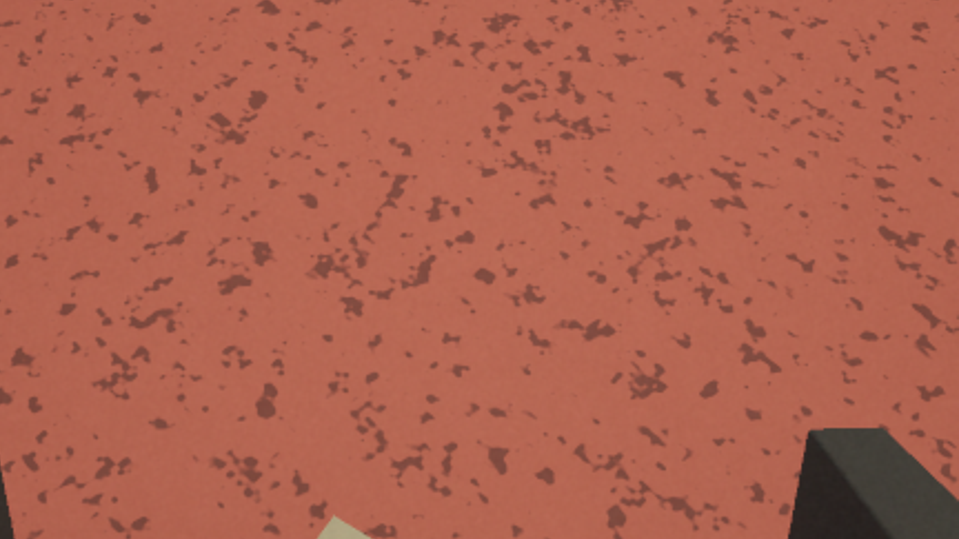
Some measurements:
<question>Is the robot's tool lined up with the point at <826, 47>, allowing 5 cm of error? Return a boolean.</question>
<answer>false</answer>
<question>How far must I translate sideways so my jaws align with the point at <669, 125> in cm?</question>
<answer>Approximately 6.5 cm right.</answer>
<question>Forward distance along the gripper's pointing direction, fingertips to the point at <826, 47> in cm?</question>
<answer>18.5 cm or so.</answer>
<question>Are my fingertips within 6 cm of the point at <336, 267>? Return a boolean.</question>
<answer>false</answer>
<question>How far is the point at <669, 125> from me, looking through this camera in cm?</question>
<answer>About 24.8 cm.</answer>
